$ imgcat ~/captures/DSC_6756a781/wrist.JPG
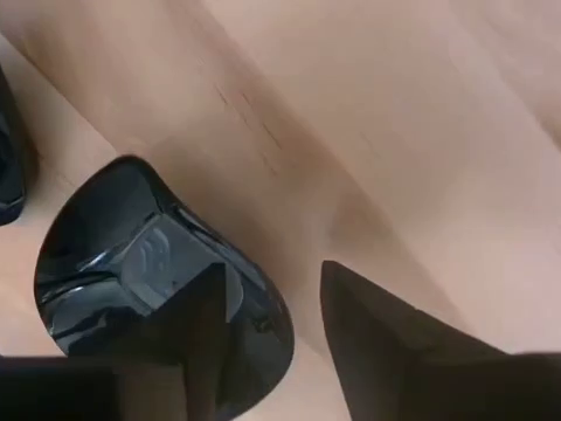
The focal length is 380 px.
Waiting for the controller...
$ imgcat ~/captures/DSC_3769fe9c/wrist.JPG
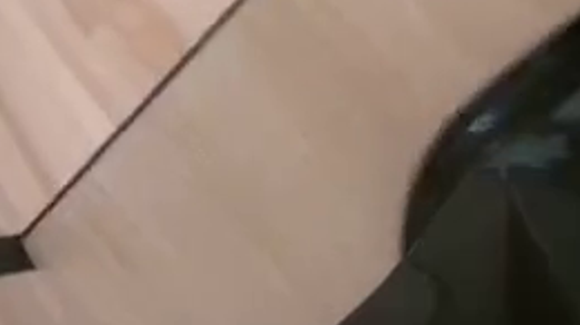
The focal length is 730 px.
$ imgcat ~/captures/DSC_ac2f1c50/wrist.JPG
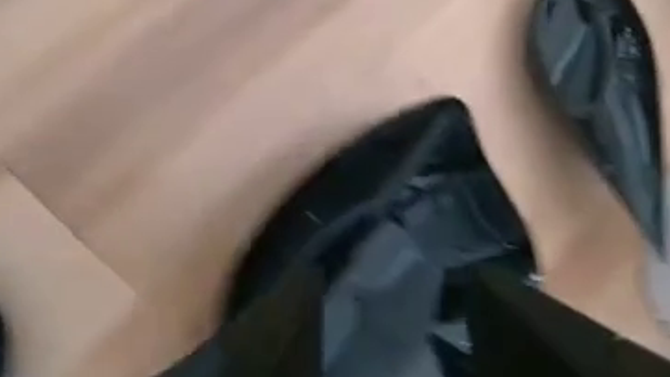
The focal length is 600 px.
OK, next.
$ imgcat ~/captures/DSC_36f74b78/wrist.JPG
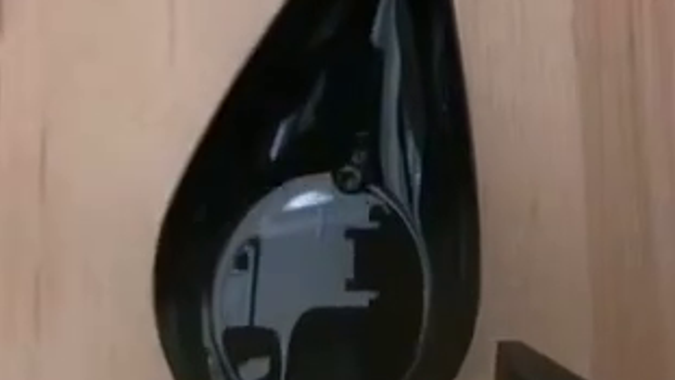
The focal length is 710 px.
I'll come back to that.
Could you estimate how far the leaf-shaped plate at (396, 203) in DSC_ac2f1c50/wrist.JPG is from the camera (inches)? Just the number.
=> 5.5
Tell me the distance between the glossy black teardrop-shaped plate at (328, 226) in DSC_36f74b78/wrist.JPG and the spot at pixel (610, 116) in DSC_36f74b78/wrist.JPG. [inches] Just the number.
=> 2.1
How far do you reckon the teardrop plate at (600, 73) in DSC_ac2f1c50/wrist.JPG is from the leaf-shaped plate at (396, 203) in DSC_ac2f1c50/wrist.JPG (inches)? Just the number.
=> 3.8
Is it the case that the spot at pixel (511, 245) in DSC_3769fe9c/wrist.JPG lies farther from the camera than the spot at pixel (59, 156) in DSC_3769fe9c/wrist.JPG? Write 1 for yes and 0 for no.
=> 0
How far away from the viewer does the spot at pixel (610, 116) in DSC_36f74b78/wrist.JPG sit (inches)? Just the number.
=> 4.5
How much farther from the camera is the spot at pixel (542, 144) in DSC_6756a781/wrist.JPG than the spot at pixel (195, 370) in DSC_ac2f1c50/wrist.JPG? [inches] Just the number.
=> 1.2
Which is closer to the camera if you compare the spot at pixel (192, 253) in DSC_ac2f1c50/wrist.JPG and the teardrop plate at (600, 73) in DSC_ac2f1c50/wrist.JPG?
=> spot at pixel (192, 253) in DSC_ac2f1c50/wrist.JPG
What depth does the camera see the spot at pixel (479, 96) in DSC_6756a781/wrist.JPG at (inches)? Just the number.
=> 3.7
